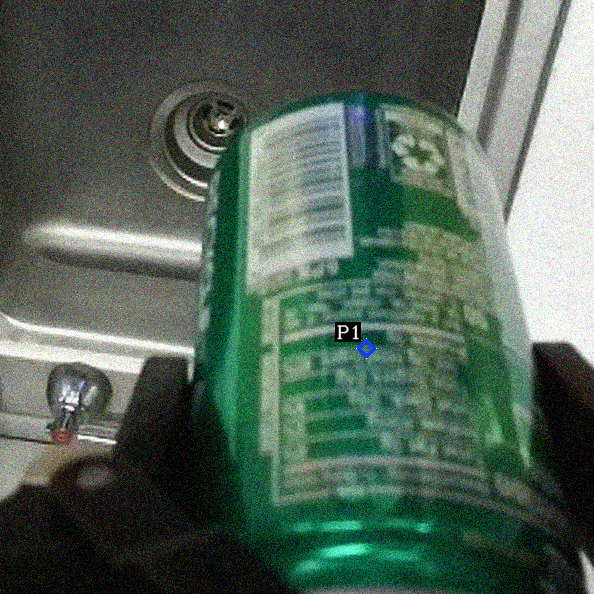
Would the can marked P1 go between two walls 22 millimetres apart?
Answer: No.
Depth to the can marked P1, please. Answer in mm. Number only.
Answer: 136
